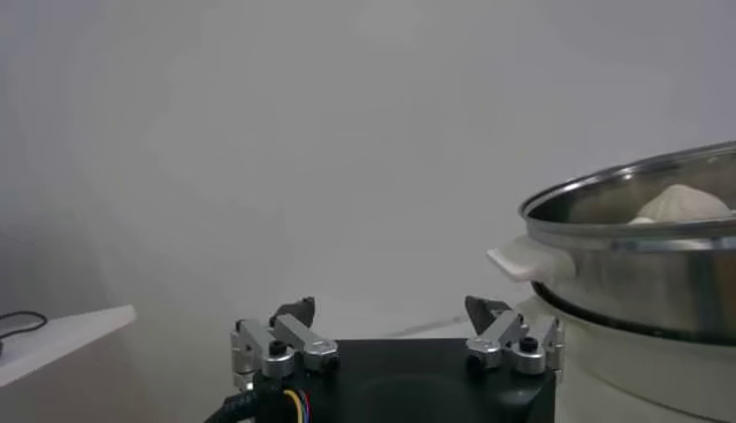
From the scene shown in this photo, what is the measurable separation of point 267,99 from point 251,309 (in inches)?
14.91

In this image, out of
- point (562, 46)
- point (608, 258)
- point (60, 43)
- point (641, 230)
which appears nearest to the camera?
point (641, 230)

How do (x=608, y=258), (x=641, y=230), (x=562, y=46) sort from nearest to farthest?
(x=641, y=230) < (x=608, y=258) < (x=562, y=46)

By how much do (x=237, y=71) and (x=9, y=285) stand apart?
0.615 metres

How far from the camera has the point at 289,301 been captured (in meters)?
0.691

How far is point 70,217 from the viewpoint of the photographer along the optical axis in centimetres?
69.8

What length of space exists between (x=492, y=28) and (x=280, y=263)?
53.4 centimetres

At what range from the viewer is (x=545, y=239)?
11.74 inches

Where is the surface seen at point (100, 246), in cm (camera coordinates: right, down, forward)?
(-50.8, 5.9, 70.2)

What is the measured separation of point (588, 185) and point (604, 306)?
0.707 feet

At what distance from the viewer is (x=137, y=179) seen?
2.222 feet

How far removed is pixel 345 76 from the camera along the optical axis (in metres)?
0.625

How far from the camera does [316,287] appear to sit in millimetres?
683

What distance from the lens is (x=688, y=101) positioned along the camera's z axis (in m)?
0.595

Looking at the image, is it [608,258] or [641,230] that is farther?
[608,258]

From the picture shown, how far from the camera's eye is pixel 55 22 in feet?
2.118

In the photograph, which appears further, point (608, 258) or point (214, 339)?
point (214, 339)

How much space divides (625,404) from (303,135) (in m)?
0.551

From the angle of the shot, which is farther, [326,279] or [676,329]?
[326,279]

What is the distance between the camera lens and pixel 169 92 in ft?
2.129

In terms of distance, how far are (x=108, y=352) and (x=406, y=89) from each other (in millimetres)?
755

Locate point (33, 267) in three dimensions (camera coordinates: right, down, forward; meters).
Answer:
(-0.649, 0.100, 0.718)

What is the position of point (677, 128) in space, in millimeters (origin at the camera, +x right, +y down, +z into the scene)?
(494, -140, 602)
